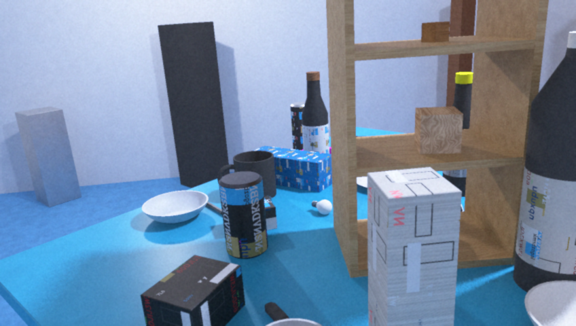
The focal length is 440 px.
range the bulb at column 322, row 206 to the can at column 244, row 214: 19.6 centimeters
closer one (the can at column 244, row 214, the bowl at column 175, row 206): the can
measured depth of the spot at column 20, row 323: 198.2 centimeters
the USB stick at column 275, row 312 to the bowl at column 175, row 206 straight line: 41.4 centimeters
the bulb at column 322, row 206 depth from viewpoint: 80.0 centimeters
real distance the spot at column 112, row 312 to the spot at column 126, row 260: 13.5 centimeters
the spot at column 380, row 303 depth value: 44.2 centimeters
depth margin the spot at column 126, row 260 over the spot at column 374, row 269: 24.3 centimeters
